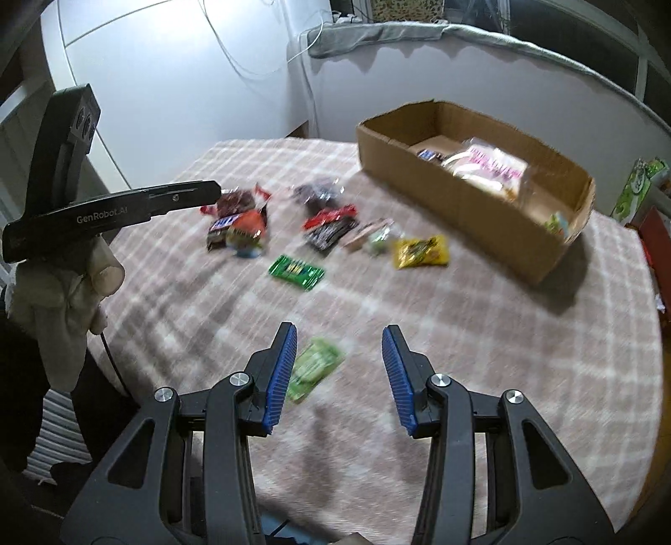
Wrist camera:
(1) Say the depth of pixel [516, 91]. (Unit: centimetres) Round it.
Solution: roughly 42cm
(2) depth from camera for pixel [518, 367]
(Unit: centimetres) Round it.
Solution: roughly 14cm
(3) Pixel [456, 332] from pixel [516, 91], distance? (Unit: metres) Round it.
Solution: roughly 0.66m
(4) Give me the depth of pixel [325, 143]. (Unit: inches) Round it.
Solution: roughly 15in
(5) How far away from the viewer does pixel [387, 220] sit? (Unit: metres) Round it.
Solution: roughly 0.25m
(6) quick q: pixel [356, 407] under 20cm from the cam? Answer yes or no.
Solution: yes
